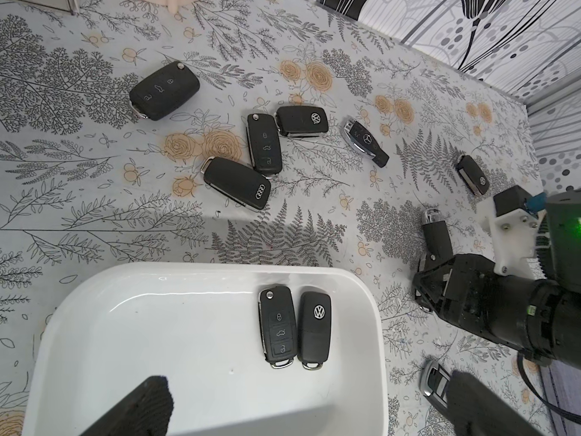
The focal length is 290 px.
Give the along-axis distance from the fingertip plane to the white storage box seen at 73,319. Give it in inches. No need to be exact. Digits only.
3
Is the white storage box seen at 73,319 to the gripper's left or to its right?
left
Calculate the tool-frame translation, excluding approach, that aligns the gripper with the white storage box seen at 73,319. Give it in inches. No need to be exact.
left: 6 and down: 2
